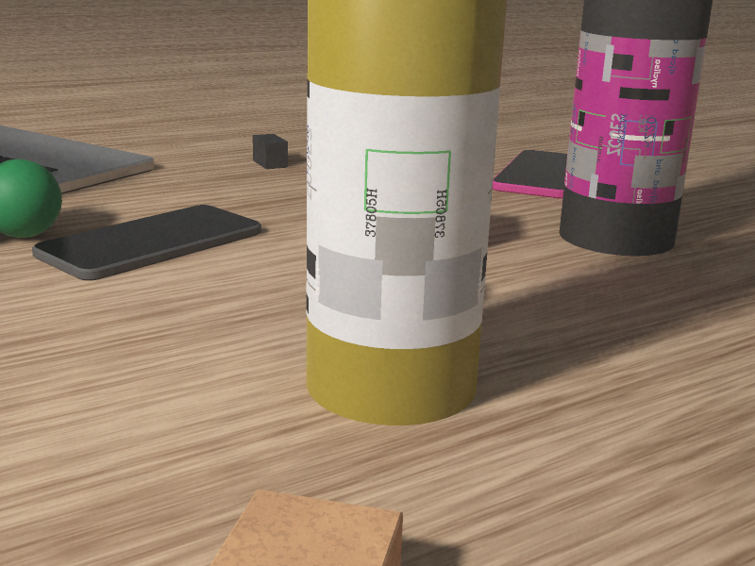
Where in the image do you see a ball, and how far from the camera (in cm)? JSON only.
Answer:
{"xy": [27, 198], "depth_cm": 64.2}

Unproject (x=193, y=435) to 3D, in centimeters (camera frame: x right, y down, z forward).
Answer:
(-8.4, 7.0, 42.1)

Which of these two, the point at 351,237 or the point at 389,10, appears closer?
the point at 389,10

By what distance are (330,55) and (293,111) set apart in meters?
0.79

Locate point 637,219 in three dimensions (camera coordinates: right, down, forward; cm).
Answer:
(18.9, -4.6, 66.7)

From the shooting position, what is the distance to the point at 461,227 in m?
0.41

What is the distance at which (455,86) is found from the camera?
0.38 m

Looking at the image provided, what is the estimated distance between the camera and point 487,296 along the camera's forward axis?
0.59 meters

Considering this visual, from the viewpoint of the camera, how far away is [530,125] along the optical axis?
3.690ft

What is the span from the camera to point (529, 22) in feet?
8.05

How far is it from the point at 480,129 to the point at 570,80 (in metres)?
1.15

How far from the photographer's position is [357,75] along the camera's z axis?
0.38 metres

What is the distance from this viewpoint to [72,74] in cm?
138.2

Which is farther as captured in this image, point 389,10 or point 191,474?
point 191,474

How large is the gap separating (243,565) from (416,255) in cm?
16.3

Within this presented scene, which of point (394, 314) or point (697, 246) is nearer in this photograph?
point (394, 314)

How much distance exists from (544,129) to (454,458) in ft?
2.50

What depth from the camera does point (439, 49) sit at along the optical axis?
0.37 m

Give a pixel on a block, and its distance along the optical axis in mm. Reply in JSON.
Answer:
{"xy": [270, 151], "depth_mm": 879}
